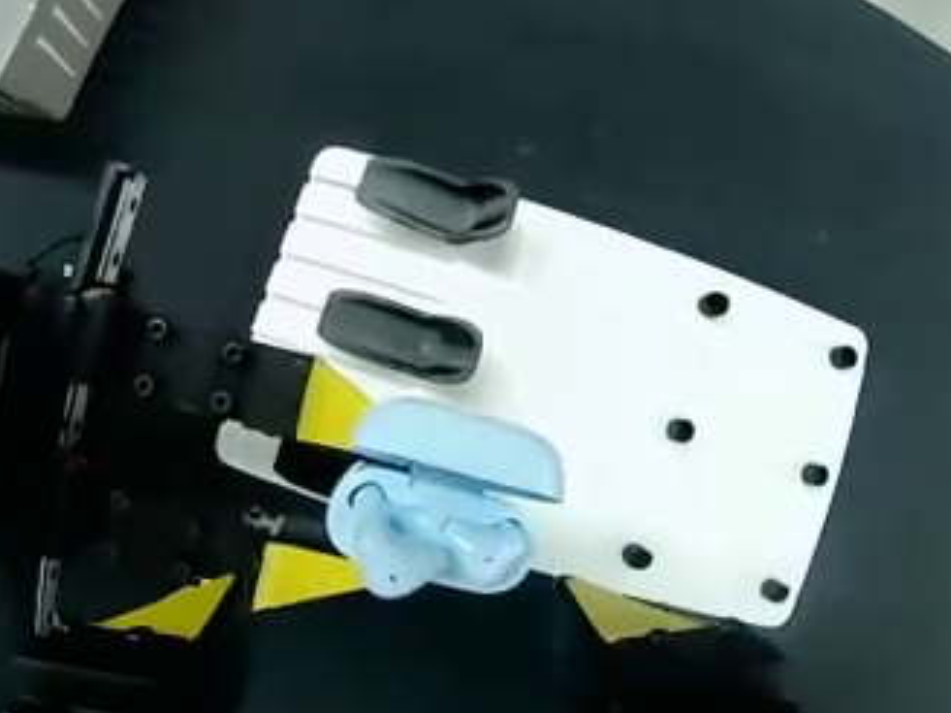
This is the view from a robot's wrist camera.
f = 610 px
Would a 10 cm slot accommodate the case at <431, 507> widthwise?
yep
